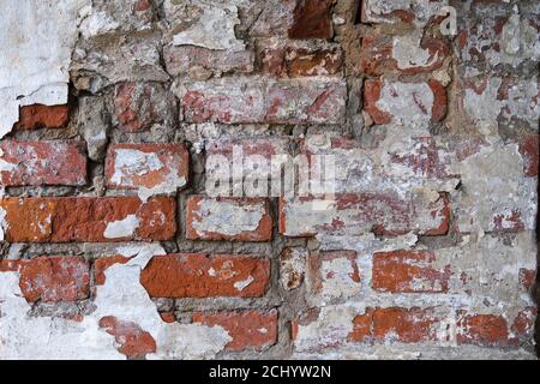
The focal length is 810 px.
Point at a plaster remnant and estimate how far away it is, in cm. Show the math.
Pixel: (227, 217)
Endpoints: (193, 220), (263, 215)
Apparent size = sqrt((263 - 193)**2 + (220 - 215)**2) = 70 px
Actual size ~ 10.4 cm
Distance from the camera = focal length * actual size / apparent size = 810 * 10.4 / 70 = 120.3 cm
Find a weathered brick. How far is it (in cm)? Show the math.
Pixel: (364, 215)
Endpoints: (280, 215), (449, 215)
Apparent size = 449 - 280 = 169 px
Actual size ~ 25.1 cm
Distance from the camera = focal length * actual size / apparent size = 810 * 25.1 / 169 = 120.3 cm
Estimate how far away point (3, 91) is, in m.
1.19
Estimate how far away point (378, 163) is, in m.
1.19
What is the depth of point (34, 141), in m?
1.20
